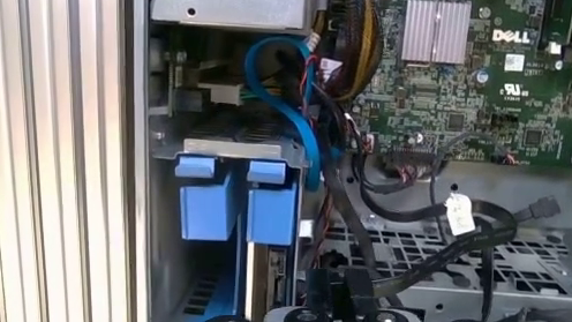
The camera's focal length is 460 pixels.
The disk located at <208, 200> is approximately 28 mm in width.
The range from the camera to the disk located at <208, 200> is 210 mm.
